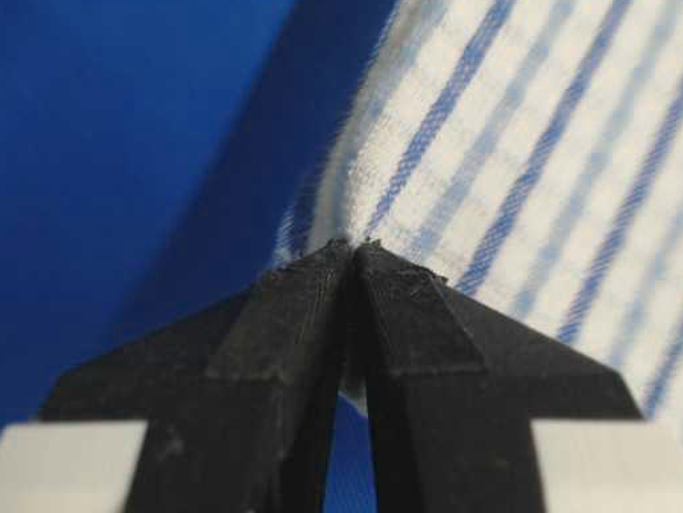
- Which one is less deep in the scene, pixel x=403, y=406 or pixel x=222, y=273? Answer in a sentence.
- Of pixel x=403, y=406 and pixel x=222, y=273, the lower depth value goes to pixel x=403, y=406.
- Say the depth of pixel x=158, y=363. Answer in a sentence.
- The depth at pixel x=158, y=363 is 97 millimetres.
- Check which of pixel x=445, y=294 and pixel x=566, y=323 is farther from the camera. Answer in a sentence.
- Between pixel x=445, y=294 and pixel x=566, y=323, the one lying at greater depth is pixel x=566, y=323.
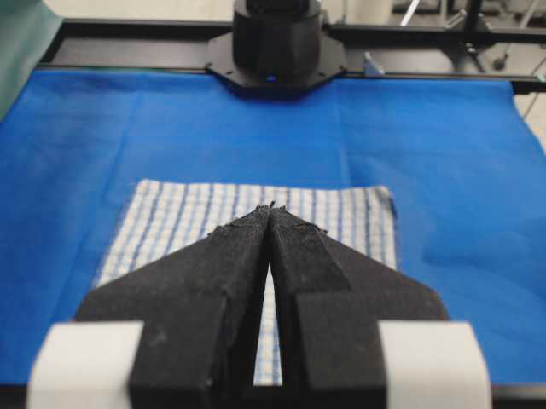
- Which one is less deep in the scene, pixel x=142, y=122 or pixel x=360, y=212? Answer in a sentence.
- Of pixel x=142, y=122 and pixel x=360, y=212, the lower depth value goes to pixel x=360, y=212.
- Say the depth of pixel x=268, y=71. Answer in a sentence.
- The depth at pixel x=268, y=71 is 677 millimetres.
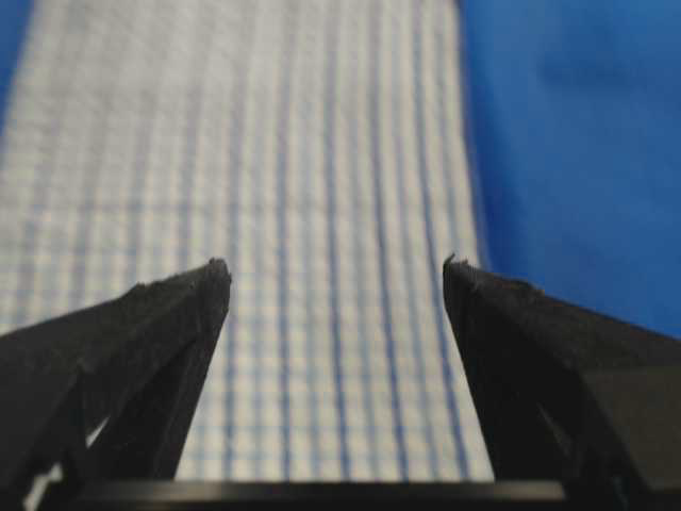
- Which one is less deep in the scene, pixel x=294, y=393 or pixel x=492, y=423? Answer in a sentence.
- Of pixel x=294, y=393 and pixel x=492, y=423, the lower depth value goes to pixel x=492, y=423.
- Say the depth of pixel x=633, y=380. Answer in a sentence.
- The depth at pixel x=633, y=380 is 90 millimetres.
